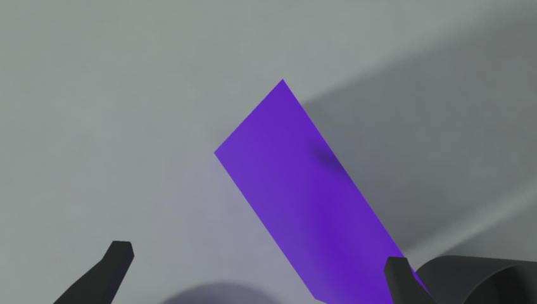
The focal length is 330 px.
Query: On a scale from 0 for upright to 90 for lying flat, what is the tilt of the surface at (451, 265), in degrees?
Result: 11
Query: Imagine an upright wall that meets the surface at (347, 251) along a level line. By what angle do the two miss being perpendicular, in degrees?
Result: 74
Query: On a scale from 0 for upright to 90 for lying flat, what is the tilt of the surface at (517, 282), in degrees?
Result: 11
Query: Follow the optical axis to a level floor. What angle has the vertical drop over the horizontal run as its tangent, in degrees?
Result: 82
